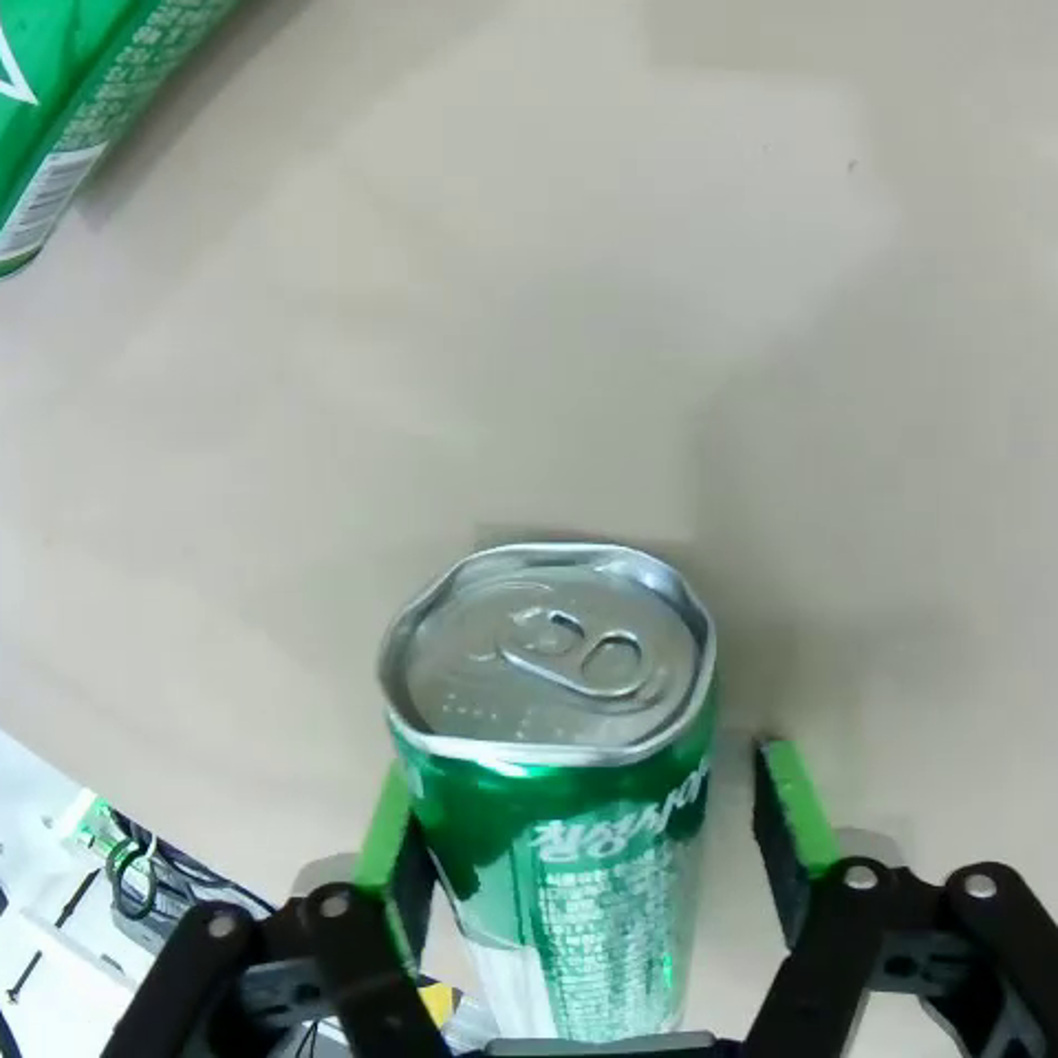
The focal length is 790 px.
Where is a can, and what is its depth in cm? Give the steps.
Position in the image: (547, 673)
Opposite edges: (411, 792), (706, 792)
Span in the image = 706 - 411 = 295 px
Real span: about 4.3 cm
Distance from the camera = focal length * real span / span in the image = 790 * 4.3 / 295 = 11.5 cm
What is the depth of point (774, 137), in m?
0.096
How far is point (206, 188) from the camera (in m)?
0.118
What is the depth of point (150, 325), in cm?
13.6
